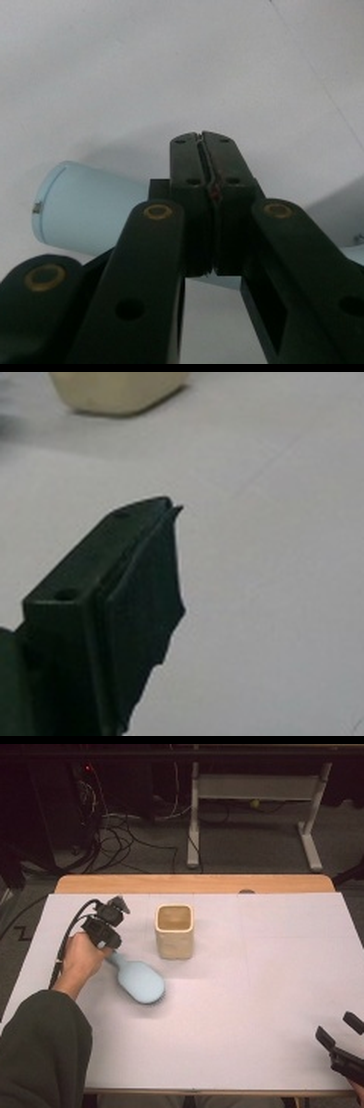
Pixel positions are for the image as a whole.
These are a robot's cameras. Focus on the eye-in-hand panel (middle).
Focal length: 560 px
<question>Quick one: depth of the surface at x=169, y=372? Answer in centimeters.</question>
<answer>Around 40.3 cm.</answer>
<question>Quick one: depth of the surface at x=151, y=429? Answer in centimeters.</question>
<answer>Around 37.5 cm.</answer>
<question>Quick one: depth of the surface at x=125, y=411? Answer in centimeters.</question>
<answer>Around 39.5 cm.</answer>
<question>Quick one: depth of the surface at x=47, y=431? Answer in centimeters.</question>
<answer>Around 41.2 cm.</answer>
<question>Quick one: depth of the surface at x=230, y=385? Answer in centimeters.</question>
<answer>Around 41.3 cm.</answer>
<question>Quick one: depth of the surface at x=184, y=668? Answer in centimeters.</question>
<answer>Around 19.4 cm.</answer>
